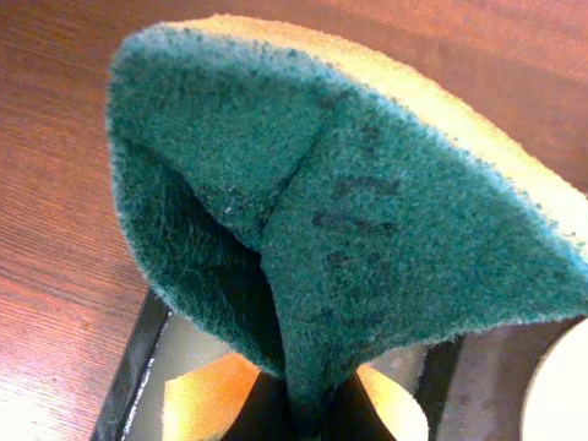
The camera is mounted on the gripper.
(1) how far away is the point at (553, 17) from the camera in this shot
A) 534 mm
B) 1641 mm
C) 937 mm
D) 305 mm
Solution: D) 305 mm
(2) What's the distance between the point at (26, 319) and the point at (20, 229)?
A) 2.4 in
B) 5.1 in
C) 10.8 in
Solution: A) 2.4 in
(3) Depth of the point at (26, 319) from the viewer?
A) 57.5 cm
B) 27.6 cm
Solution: B) 27.6 cm
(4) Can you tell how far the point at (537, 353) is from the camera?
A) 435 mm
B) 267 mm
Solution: B) 267 mm
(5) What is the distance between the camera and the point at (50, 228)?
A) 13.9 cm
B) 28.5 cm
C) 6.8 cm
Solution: B) 28.5 cm
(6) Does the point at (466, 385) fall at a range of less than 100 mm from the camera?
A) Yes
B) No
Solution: B) No
